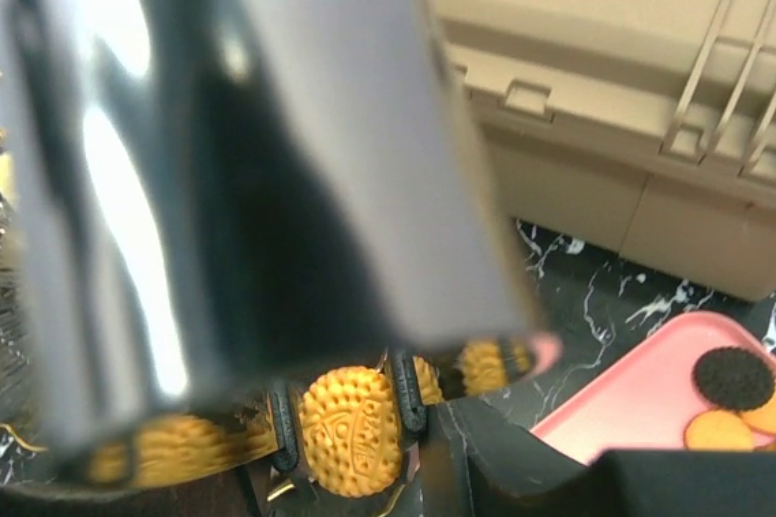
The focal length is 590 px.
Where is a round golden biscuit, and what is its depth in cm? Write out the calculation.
Position in the image: (716, 429)
Endpoints: (686, 429), (749, 429)
Apparent size = 749 − 686 = 63 px
Actual size ≈ 4.0 cm
Distance from the camera = focal length × actual size ÷ apparent size = 590 × 4.0 ÷ 63 = 37.5 cm
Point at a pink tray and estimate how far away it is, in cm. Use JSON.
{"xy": [632, 411], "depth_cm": 41.5}
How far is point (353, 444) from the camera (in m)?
0.123
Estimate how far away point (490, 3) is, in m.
0.310
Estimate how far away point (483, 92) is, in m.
0.330
